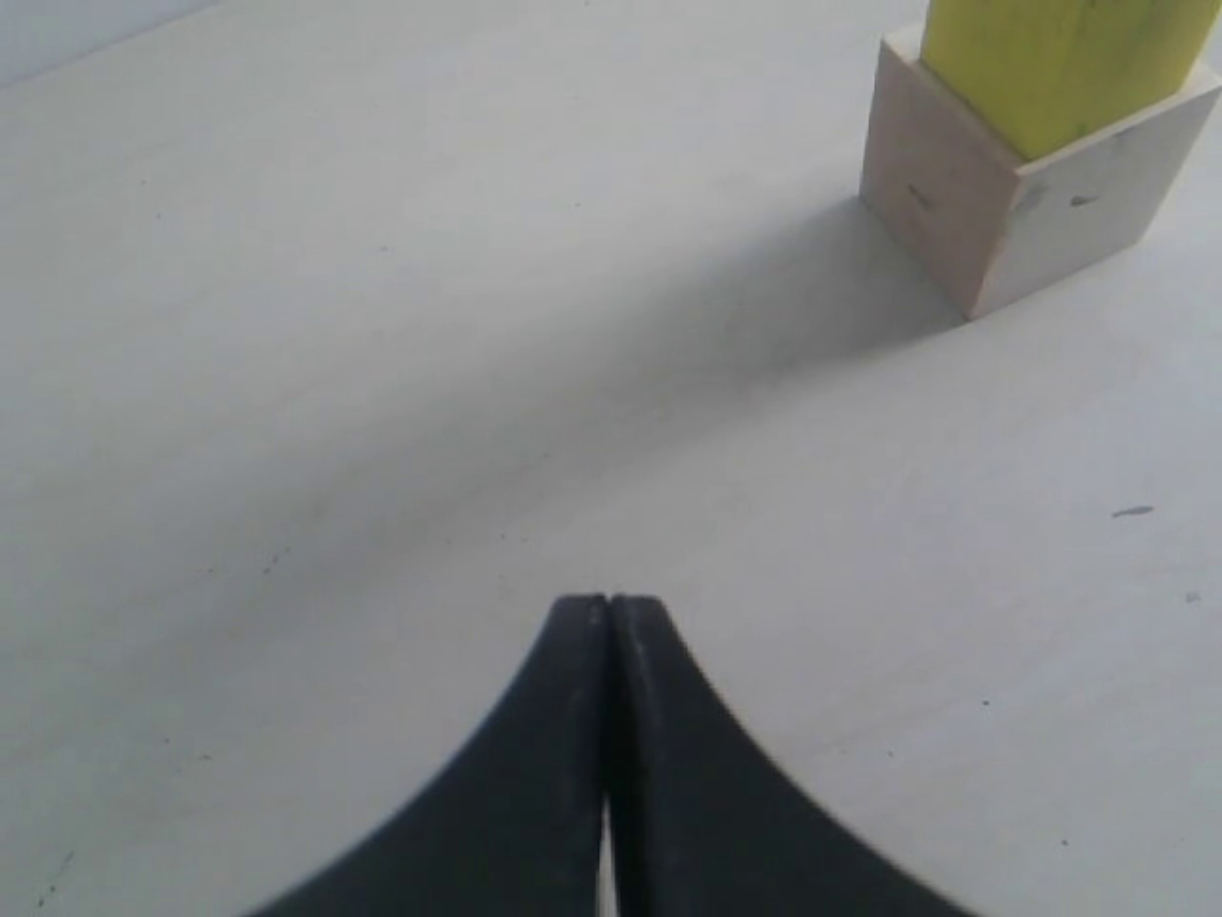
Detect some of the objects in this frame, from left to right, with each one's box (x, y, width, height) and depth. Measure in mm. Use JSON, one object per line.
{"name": "wooden box", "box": [861, 25, 361, 294], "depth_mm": 326}
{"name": "yellow block", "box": [922, 0, 300, 159], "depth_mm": 278}

